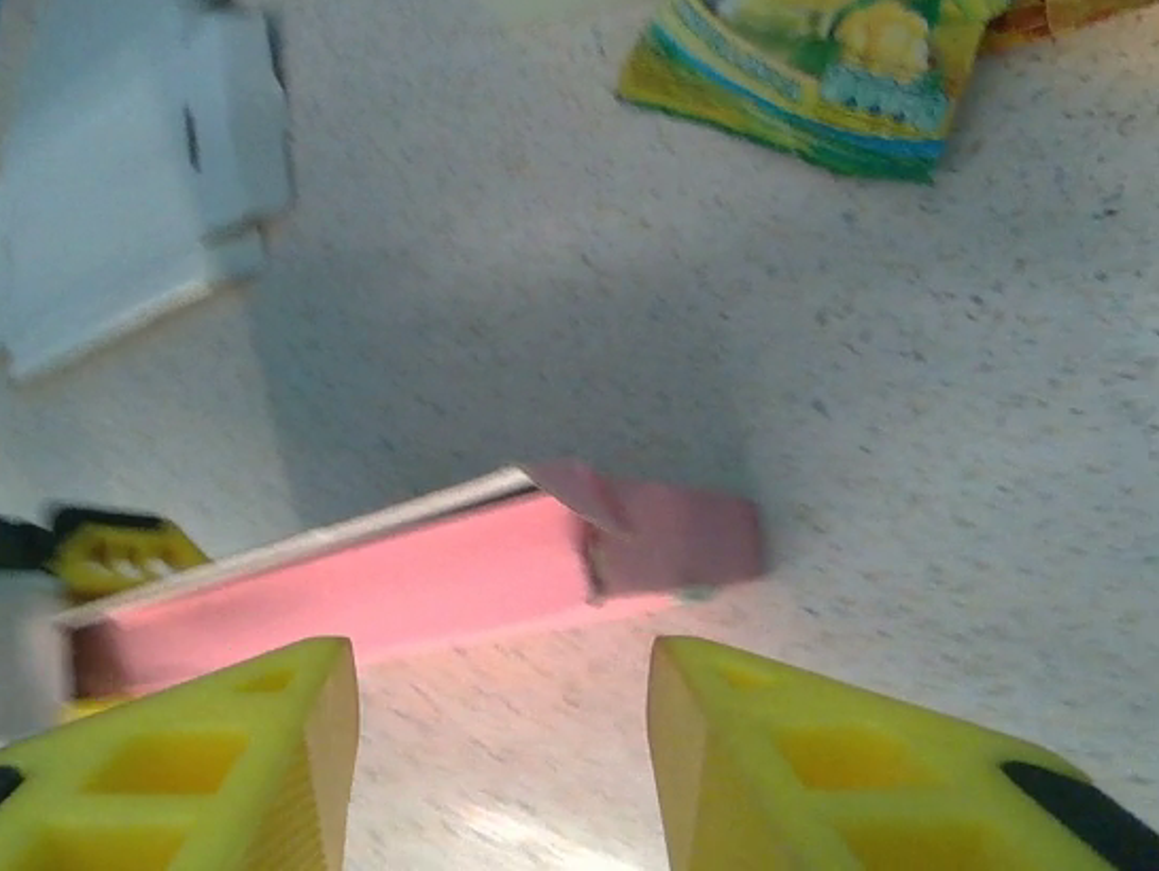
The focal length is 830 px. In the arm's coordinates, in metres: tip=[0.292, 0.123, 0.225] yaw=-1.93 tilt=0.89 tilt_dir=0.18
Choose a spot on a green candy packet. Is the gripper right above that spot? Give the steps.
Green candy packet: pixel (828, 11)
Where the gripper would land: (855, 624)
Offset right in the picture ≈ 0.022 m, ignoring height (the point only appears left of the landing spot because of the viewpoint)
Offset up in the picture ≈ 0.196 m
Picture right, in the arm's axes = (cos(yaw), sin(yaw)) = (cos(-1.93), sin(-1.93)) = (-0.352, -0.936)
Picture up, in the arm's axes = (-sin(yaw), cos(yaw)) = (0.936, -0.352)
Move = offset right × picture right + offset up × picture up = 0.022 × (-0.352, -0.936) + 0.196 × (0.936, -0.352) = (0.176, -0.090) m
Target = tip + move = (0.292, 0.123) + (0.176, -0.090) = (0.468, 0.033) m
Length of the move = √(0.176² + (-0.090)²) = 0.198 m
Lined up (within 0.02 m)? 0.198 ≥ 0.02, so no
